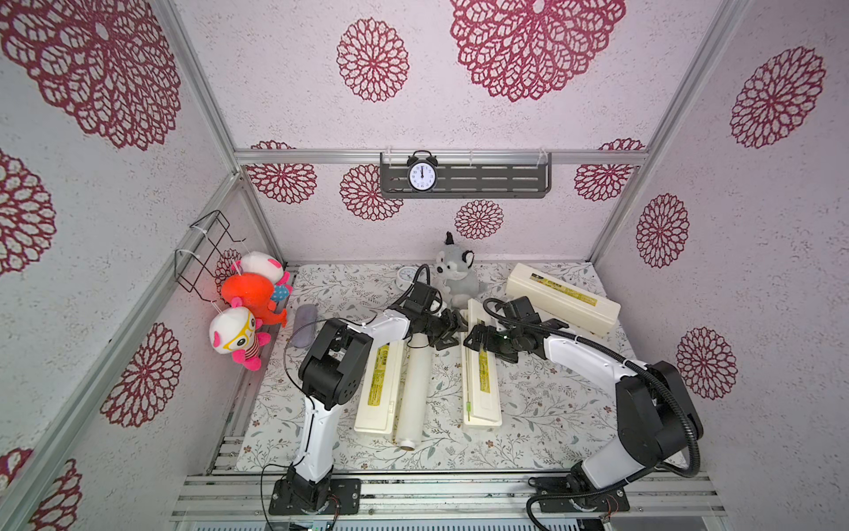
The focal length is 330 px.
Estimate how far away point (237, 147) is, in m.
0.939
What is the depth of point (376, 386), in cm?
83.9
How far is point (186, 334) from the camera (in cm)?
78.8
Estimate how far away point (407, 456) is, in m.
0.818
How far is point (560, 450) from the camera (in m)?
0.826
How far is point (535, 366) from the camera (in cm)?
97.4
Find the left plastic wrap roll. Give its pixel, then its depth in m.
(414, 397), 0.873 m
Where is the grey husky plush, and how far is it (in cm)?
(454, 264), 97.3 cm
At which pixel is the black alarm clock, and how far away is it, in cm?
(422, 175), 91.7 cm
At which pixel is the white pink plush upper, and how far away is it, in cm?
(264, 264), 96.1 cm
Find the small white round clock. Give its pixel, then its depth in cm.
(406, 274), 115.7 cm
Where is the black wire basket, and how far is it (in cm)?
(198, 266), 77.4 cm
